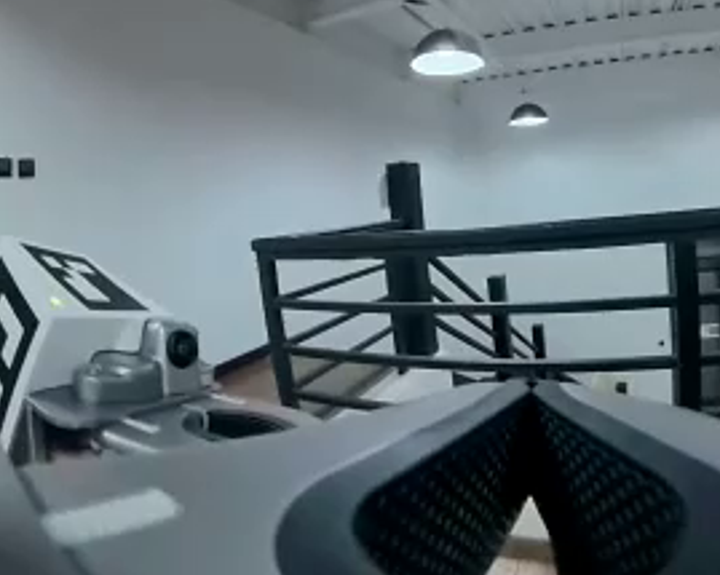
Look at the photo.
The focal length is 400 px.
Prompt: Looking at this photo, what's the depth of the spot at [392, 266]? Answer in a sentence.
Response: It's about 2.39 metres away.

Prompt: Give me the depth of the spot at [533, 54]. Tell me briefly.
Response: 3.84 metres from the camera.

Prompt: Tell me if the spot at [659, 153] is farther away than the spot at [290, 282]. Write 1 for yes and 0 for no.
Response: 1

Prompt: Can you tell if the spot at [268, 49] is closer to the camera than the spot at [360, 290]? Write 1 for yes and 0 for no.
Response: 1

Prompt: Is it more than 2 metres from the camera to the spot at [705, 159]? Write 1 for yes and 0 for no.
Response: 1

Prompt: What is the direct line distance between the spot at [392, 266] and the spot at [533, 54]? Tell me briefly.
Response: Roughly 3.38 metres in a straight line.

